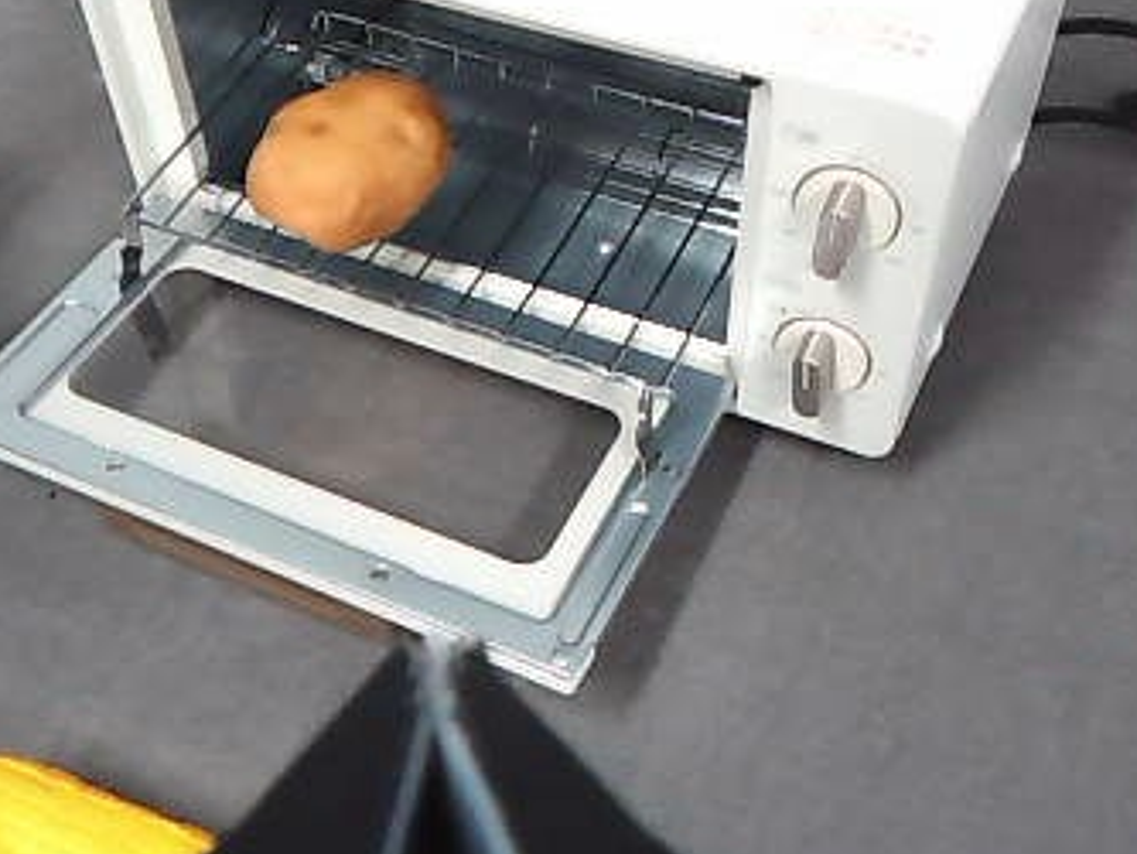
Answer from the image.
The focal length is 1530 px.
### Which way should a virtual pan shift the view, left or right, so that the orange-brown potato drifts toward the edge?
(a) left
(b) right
b

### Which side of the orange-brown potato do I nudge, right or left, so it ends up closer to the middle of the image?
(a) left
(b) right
a

